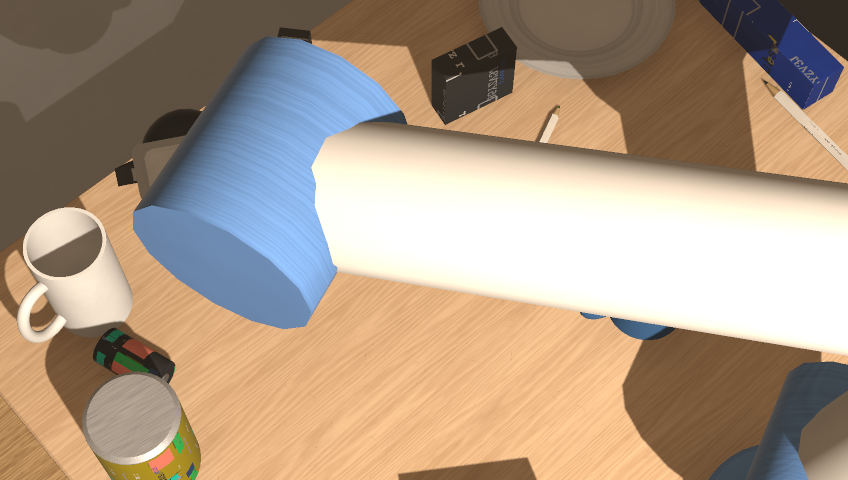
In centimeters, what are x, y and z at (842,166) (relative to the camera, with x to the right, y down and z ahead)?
(38.4, -6.8, 123.6)

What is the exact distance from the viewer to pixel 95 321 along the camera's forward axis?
3.712 feet

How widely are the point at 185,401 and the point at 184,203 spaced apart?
48.7 centimetres

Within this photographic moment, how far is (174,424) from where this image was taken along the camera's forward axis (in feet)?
3.295

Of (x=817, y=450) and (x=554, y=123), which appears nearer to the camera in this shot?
(x=817, y=450)

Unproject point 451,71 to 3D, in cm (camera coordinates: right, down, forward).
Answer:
(2.4, -15.0, 119.6)

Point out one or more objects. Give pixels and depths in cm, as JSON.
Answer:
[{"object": "box", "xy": [473, 75], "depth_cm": 121.0}, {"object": "mug", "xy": [82, 293], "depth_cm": 108.4}]

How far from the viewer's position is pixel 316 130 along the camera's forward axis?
2.287ft

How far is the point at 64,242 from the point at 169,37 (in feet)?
1.745

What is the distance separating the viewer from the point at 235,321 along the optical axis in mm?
1163

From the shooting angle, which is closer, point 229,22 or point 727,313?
point 727,313

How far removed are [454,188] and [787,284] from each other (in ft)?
0.549

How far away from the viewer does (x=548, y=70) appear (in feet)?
4.159

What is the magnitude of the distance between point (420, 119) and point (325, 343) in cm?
24.2

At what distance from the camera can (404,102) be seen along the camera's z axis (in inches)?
49.97

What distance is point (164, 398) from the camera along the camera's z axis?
101.3cm

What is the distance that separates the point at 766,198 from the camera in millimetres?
643

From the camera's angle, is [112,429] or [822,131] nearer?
[112,429]
